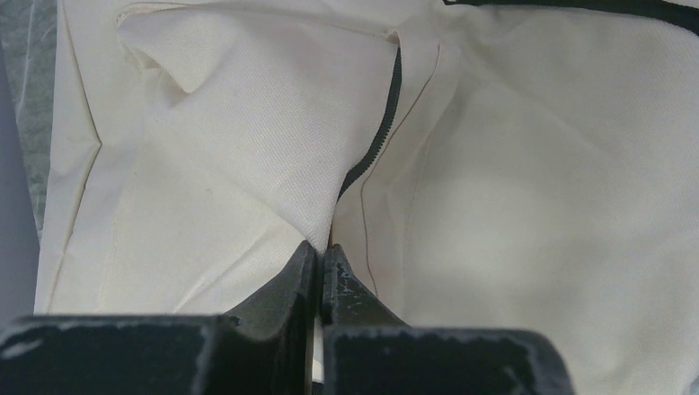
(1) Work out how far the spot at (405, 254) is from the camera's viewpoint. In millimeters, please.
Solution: 233 millimeters.
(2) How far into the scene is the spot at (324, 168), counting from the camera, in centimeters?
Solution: 13.9 centimeters.
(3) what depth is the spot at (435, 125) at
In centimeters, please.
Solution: 21.4 centimeters.
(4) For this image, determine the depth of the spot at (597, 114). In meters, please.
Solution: 0.187 meters.
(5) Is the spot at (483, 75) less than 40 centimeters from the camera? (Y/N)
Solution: Y.
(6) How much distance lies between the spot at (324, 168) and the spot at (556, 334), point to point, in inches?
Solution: 6.7 inches.
